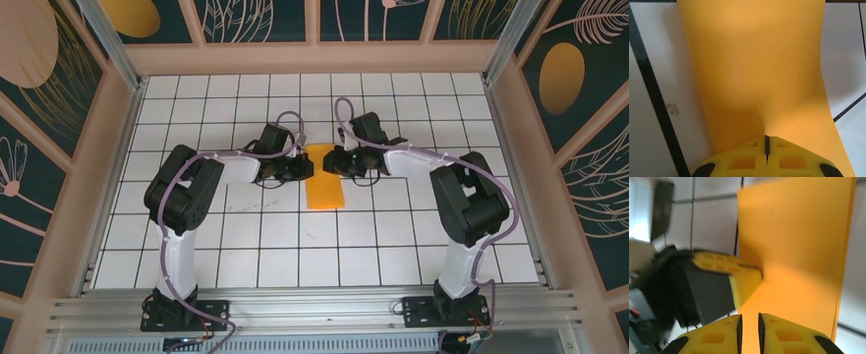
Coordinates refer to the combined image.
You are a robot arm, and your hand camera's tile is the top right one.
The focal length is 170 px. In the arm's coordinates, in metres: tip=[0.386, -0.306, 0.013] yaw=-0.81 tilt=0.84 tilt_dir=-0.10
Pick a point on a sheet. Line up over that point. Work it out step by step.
Sheet: pixel (752, 57)
Where the gripper would land: (762, 143)
Offset right in the picture ~ -0.010 m
Offset up in the picture ~ 0.048 m
Picture right, in the arm's axes = (cos(yaw), sin(yaw)) = (cos(-0.81), sin(-0.81)) = (0.689, -0.724)
Picture up, in the arm's axes = (-sin(yaw), cos(yaw)) = (0.724, 0.689)
Move = offset right * picture right + offset up * picture up = -0.010 * (0.689, -0.724) + 0.048 * (0.724, 0.689) = (0.028, 0.040) m
Goal = tip + move = (0.386, -0.306) + (0.028, 0.040) = (0.414, -0.266) m
Length of the move = sqrt(0.028**2 + 0.040**2) = 0.049 m
Lined up already (within 0.02 m)? 0.049 >= 0.02, so no
